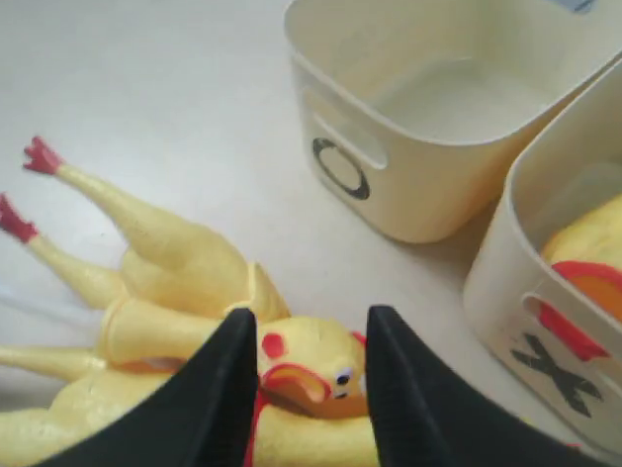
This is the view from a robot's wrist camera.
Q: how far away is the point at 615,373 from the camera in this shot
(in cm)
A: 24.3 centimetres
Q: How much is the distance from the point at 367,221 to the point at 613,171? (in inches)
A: 8.4 inches
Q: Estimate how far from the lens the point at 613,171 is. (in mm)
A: 412 millimetres
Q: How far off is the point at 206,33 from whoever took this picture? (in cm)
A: 53.6 centimetres
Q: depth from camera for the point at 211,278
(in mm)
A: 303 millimetres
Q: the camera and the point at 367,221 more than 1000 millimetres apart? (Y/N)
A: N
